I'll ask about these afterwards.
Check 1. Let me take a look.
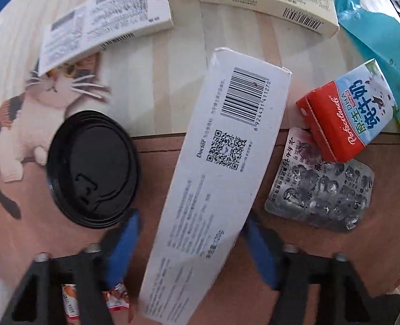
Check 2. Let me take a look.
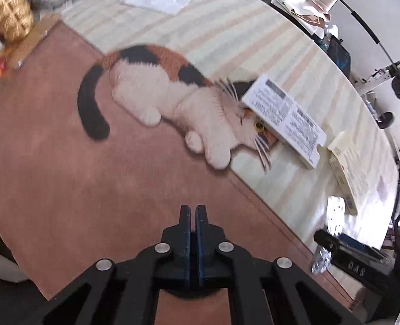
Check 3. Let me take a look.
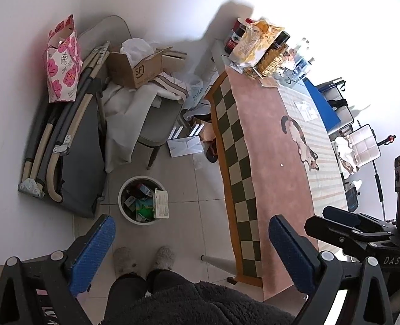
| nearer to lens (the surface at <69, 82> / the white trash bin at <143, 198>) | the surface at <69, 82> |
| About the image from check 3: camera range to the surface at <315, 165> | 0.77 m |
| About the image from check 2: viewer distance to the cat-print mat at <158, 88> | 0.23 m |
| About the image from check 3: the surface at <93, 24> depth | 0.59 m |
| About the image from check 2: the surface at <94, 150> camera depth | 0.20 m |
